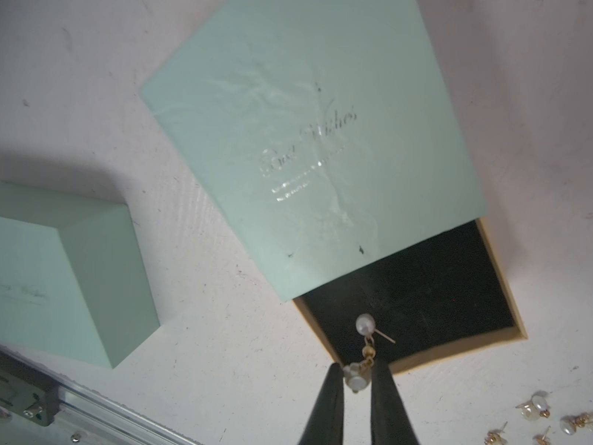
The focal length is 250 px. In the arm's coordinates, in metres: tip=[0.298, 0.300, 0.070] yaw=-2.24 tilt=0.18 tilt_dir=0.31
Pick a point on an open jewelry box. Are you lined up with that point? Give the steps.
Open jewelry box: pixel (316, 154)
Spot straight below the gripper: (354, 308)
Offset right in the picture ≈ -0.015 m
Offset up in the picture ≈ 0.072 m
Picture right, in the arm's axes = (cos(yaw), sin(yaw)) = (cos(-2.24), sin(-2.24)) = (-0.620, -0.784)
Picture up, in the arm's axes = (-sin(yaw), cos(yaw)) = (0.784, -0.620)
Move = offset right × picture right + offset up × picture up = -0.015 × (-0.620, -0.784) + 0.072 × (0.784, -0.620) = (0.066, -0.033) m
Target = tip + move = (0.298, 0.300) + (0.066, -0.033) = (0.364, 0.267) m
Length of the move = √(0.066² + (-0.033)²) = 0.074 m
Lined up (within 0.02 m)? 0.074 ≥ 0.02, so no
